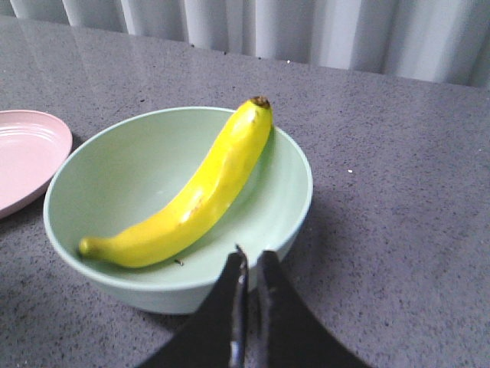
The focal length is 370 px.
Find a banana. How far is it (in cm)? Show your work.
Pixel: (151, 241)
Endpoints: (111, 262), (271, 128)
Apparent span = √((271 − 111)² + (262 − 128)²) = 209 px
True span ≈ 17.0 cm
Depth = focal length × true span ÷ apparent span = 370 × 17.0 ÷ 209 = 30.1 cm
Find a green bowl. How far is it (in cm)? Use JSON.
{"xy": [132, 168], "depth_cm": 35.4}
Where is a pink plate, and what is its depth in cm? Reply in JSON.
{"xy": [34, 137], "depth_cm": 47.5}
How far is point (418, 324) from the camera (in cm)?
29.1
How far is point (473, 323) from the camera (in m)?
0.291
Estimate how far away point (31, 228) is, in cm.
37.2
